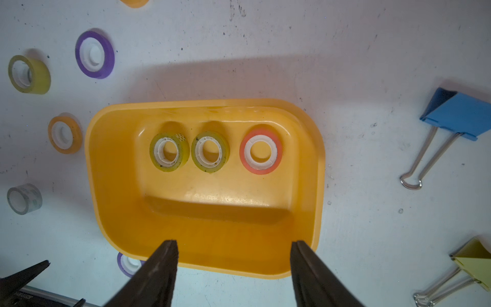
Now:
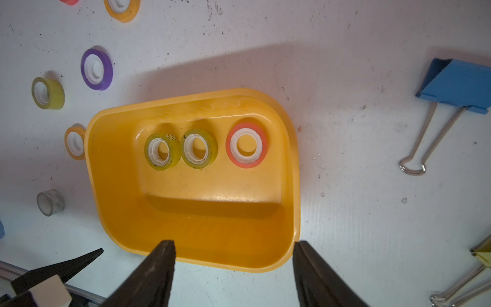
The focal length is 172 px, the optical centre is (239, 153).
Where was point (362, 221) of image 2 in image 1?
[362, 228]
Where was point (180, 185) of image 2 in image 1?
[185, 187]
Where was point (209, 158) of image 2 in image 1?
[222, 162]
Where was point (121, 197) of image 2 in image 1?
[120, 197]
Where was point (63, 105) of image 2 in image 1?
[48, 90]
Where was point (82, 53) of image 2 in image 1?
[78, 35]
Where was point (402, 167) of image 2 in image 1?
[402, 182]
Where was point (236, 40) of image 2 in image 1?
[258, 45]
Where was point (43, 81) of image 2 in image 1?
[24, 61]
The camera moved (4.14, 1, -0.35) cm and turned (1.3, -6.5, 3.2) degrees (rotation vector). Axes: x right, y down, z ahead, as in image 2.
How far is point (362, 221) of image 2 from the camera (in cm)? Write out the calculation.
Match in image 1: (362, 228)
Lens distortion: small
Corrected for the turn = (362, 228) rotated by (-1.3, 6.5, -3.2) degrees = (401, 232)
Shift in x = 401 - 362 = 39 px
Pixels from centre = 401 - 239 = 162 px
Depth = (focal length · move right - pixels from centre · move ahead) / shift = (172 · 4.14 - 162 · (-0.35)) / 39 = (712.08 - (-56.7)) / 39 = 768.78 / 39 = 19.7 cm
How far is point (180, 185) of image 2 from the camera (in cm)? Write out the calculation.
Match in image 1: (185, 187)
Lens distortion: small
Corrected for the turn = (185, 187) rotated by (-1.3, 6.5, -3.2) degrees = (208, 192)
Shift in x = 208 - 180 = 28 px
Pixels from centre = 208 - 239 = -31 px
Depth = (focal length · move right - pixels from centre · move ahead) / shift = (172 · 4.14 - (-31) · (-0.35)) / 28 = (712.08 - 10.85) / 28 = 701.23 / 28 = 25.0 cm
